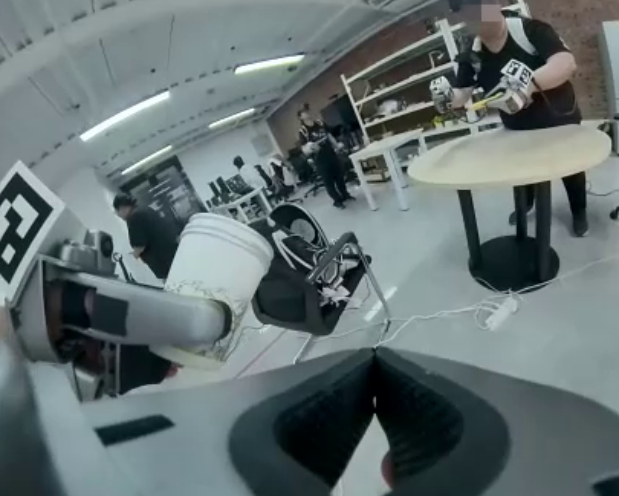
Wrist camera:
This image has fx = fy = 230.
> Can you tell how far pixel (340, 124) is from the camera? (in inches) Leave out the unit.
166.9
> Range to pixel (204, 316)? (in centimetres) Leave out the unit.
13.7
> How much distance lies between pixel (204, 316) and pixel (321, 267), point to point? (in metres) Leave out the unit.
0.728
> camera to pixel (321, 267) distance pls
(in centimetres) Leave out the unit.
85.6
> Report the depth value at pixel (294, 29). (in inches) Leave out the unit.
110.2
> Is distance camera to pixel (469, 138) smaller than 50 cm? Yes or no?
no
